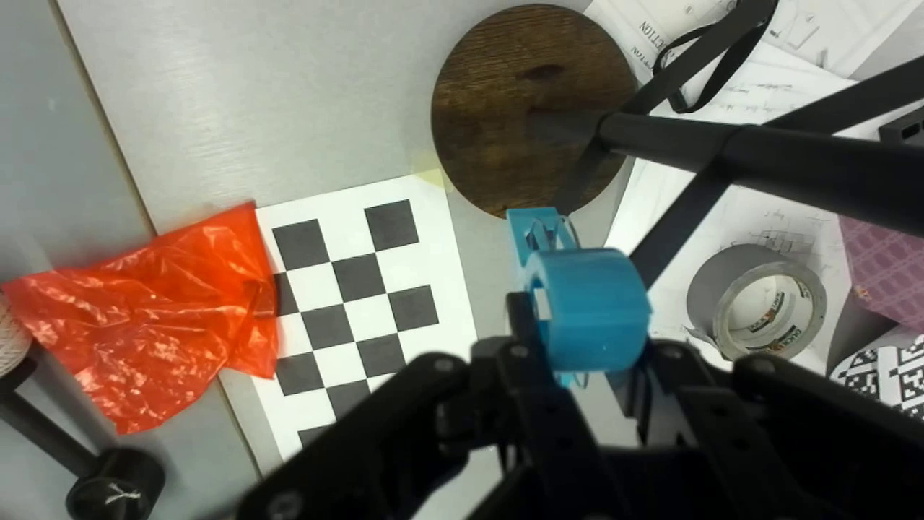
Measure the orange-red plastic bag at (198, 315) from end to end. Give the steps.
Physical size ≈ 18.3 cm
Edges: (61, 361), (275, 290)
Size in pixels = sqrt((275 - 61)^2 + (361 - 290)^2) = 225 px
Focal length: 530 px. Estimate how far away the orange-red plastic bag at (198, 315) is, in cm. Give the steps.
Depth = focal length * physical size / size in pixels = 530 * 18.3 / 225 = 43.1 cm
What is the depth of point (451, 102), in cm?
41.3
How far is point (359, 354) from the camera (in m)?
0.495
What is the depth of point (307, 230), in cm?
45.4
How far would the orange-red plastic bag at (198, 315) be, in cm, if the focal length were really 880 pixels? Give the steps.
Depth = focal length * physical size / size in pixels = 880 * 18.3 / 225 = 71.6 cm
